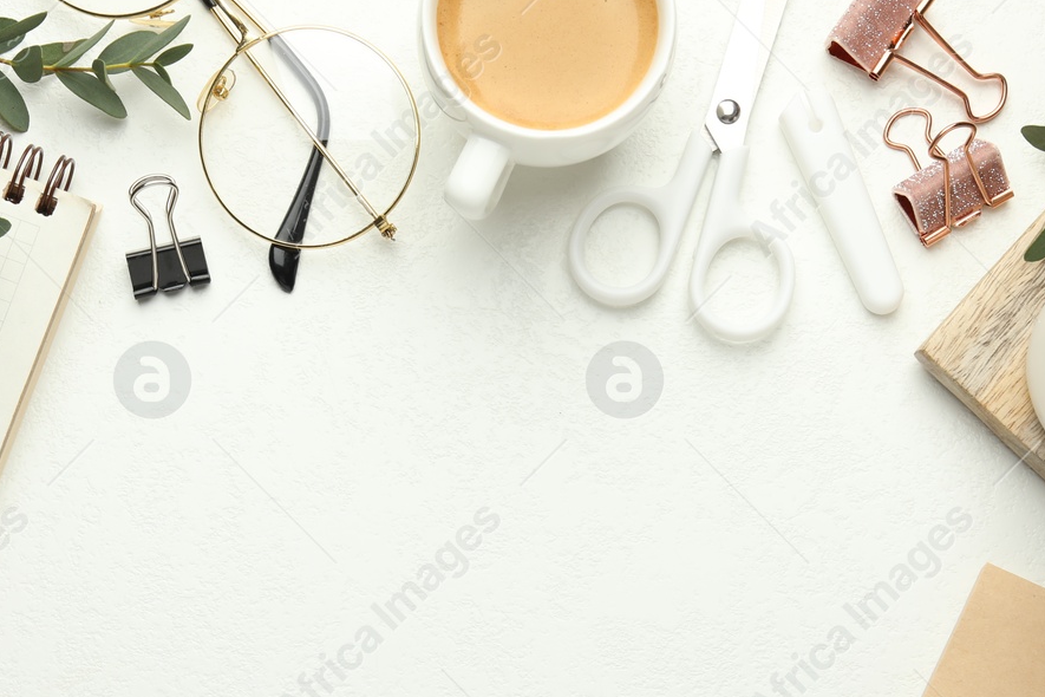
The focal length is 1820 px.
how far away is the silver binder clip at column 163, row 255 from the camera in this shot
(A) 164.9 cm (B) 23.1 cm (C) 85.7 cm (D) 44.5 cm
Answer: (D)
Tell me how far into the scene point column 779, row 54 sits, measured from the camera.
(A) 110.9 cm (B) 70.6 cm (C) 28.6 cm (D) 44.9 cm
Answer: (D)
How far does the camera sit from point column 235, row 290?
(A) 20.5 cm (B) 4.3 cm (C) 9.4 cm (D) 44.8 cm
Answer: (D)
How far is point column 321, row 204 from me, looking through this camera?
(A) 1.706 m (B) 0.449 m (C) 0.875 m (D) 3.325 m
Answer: (B)
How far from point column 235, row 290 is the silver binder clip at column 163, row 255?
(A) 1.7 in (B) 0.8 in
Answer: (B)
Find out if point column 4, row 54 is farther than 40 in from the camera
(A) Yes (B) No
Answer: (B)
